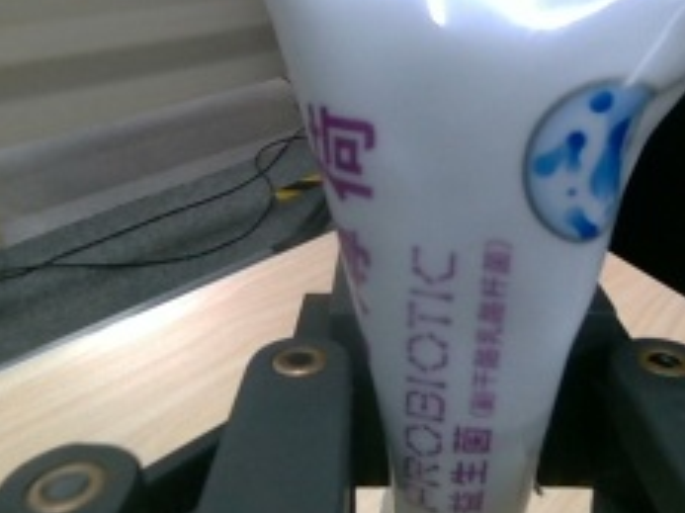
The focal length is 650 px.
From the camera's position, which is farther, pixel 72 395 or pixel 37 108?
pixel 37 108

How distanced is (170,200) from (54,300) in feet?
1.387

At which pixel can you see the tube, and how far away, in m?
[470, 232], 0.056 m

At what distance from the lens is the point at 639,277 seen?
551 millimetres

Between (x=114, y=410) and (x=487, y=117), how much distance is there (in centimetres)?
39.7

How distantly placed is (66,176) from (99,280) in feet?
1.352

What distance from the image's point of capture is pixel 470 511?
7.9 centimetres

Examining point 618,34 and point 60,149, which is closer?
point 618,34

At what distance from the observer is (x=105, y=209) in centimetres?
157.6

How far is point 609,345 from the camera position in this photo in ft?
0.248

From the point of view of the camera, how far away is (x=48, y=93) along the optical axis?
1.326 metres

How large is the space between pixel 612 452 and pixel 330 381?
1.34 inches

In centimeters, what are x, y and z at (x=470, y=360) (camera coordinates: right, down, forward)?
(1.3, 1.0, 6.4)

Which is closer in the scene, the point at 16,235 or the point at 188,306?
the point at 188,306

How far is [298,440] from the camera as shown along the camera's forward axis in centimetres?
6.2

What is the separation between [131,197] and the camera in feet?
5.358

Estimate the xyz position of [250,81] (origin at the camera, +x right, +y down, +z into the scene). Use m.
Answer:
(-0.233, -0.451, 1.651)

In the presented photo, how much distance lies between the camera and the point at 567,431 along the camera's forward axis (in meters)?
0.080
